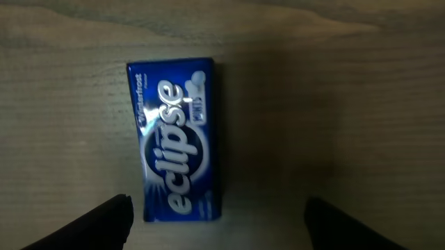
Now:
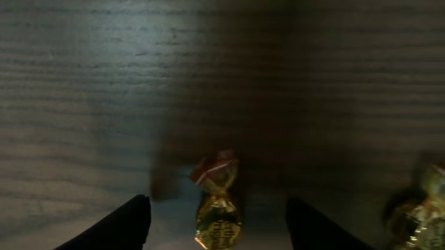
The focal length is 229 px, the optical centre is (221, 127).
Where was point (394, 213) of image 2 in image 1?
out of view
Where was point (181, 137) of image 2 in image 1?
out of view
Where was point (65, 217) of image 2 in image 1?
out of view
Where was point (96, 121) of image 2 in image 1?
out of view
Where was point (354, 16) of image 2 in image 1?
[250, 216]
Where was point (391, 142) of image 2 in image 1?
out of view
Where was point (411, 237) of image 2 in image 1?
out of view
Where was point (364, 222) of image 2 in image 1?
out of view
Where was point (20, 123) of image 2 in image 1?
out of view
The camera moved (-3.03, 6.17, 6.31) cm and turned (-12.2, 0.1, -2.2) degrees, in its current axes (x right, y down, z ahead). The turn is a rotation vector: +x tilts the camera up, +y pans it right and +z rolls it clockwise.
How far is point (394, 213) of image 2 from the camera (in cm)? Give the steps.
Same point in image 1: out of view, so can't triangulate
Estimated depth ~ 9.7 cm
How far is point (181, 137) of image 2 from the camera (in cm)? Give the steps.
Same point in image 1: out of view, so can't triangulate
Estimated depth ~ 9.3 cm
